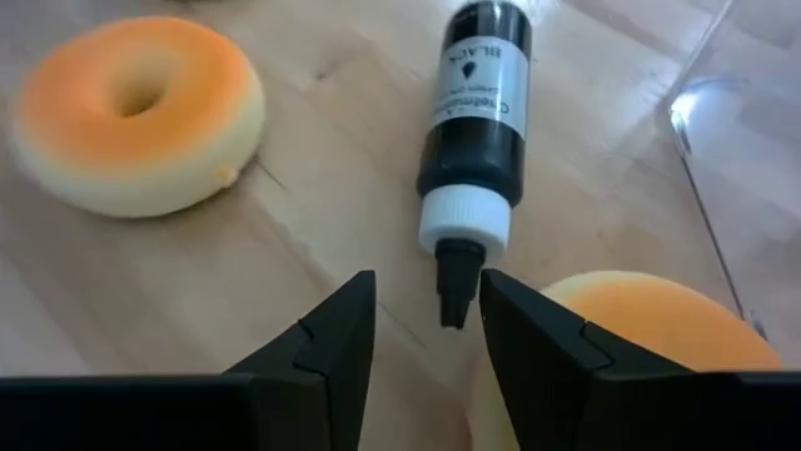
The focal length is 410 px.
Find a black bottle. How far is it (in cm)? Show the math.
Pixel: (471, 167)
Edge pixels: (422, 160), (523, 167)
Size in pixels = sqrt((523 - 422)^2 + (167 - 160)^2) = 101 px
Physical size ≈ 3.2 cm
Depth = focal length * physical size / size in pixels = 410 * 3.2 / 101 = 13.0 cm
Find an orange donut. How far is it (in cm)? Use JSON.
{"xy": [118, 127], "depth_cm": 13.4}
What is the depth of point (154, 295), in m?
0.14
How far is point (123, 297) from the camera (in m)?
0.14
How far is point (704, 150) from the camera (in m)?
0.16
